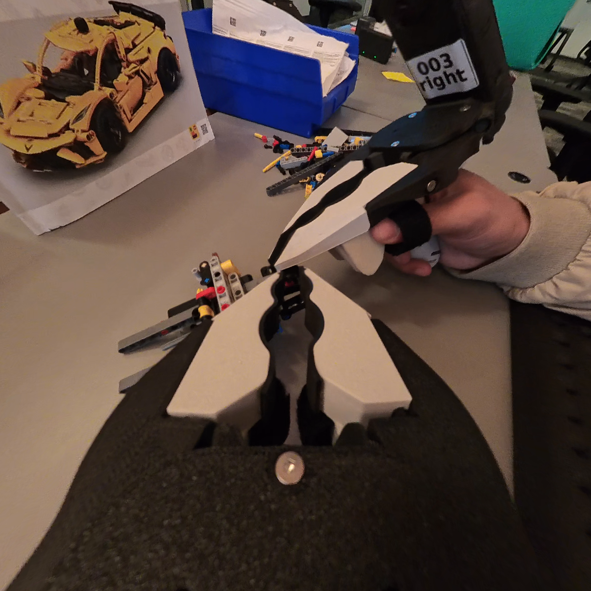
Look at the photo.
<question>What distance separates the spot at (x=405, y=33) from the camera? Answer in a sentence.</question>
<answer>The range from the camera to the spot at (x=405, y=33) is 144 mm.</answer>
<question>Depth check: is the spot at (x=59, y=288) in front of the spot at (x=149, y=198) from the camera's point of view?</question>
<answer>yes</answer>
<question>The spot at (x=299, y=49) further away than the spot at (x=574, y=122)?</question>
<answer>no</answer>
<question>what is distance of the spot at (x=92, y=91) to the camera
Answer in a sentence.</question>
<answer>The camera depth at the spot at (x=92, y=91) is 235 mm.</answer>
